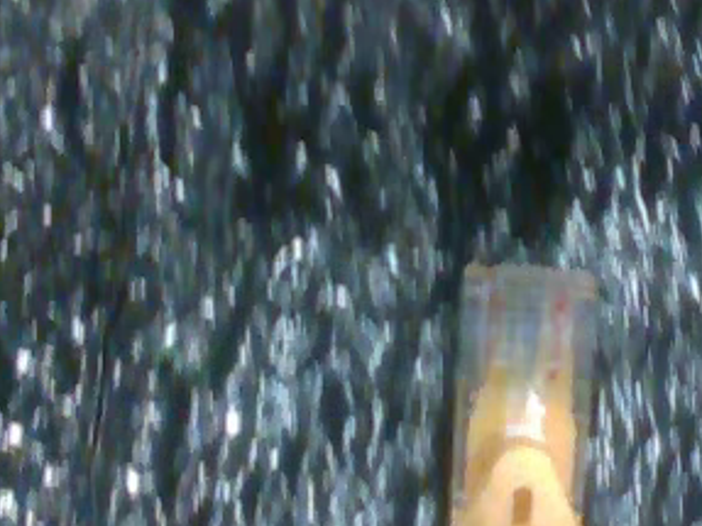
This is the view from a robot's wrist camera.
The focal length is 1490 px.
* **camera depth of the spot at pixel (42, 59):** 20.5 centimetres
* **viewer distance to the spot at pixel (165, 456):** 23.2 centimetres
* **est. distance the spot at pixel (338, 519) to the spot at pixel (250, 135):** 6.6 centimetres
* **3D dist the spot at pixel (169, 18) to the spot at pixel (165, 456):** 6.8 centimetres
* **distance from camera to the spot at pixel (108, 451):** 23.1 centimetres
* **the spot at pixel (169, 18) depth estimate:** 20.3 centimetres
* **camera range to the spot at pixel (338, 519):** 23.9 centimetres
